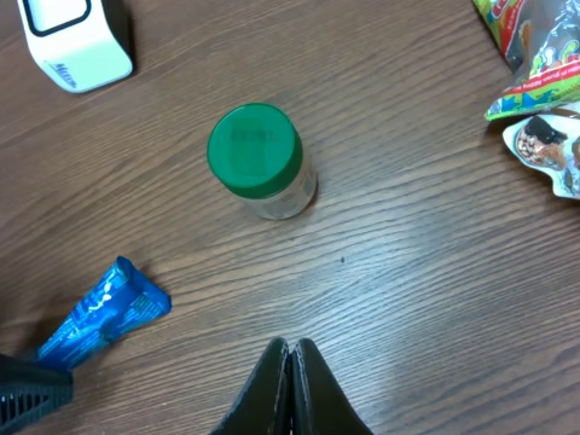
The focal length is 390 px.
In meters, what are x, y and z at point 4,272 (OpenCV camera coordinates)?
(-0.294, 0.057, 0.399)

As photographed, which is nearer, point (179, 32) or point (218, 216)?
point (218, 216)

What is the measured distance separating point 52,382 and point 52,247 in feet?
0.53

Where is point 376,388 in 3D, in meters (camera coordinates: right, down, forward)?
(0.063, 0.125, 0.287)

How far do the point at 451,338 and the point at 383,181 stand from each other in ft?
0.43

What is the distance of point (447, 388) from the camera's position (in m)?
0.28

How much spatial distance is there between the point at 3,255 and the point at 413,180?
1.365 feet

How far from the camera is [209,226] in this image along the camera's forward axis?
0.36 m

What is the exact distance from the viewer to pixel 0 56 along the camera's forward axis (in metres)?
0.50

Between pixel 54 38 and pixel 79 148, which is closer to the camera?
pixel 54 38

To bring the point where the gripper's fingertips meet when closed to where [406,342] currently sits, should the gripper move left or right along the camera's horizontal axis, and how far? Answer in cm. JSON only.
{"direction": "right", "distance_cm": 8.7}

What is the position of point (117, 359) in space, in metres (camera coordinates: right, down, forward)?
(-0.151, 0.124, 0.341)

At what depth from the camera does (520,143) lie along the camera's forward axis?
0.29 m

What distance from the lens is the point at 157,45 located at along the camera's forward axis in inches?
17.21

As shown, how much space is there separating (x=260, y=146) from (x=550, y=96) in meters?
0.20

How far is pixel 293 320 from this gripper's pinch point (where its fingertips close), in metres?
0.23

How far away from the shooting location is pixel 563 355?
0.867 ft

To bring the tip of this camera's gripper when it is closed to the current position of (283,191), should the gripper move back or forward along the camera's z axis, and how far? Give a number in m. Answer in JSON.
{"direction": "forward", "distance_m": 0.187}

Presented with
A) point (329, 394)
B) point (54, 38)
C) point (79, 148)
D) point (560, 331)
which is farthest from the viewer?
point (79, 148)

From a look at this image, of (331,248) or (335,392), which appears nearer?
(335,392)

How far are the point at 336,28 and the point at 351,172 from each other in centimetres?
15.5

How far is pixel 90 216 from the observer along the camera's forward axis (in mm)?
392

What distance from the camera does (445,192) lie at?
1.031ft

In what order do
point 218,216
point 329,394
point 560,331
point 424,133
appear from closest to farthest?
1. point 329,394
2. point 560,331
3. point 424,133
4. point 218,216

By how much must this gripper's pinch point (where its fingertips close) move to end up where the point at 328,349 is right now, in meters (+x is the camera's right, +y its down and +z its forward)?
(0.030, 0.068, 0.207)

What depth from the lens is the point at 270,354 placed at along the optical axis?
82mm

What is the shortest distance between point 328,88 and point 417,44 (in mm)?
90
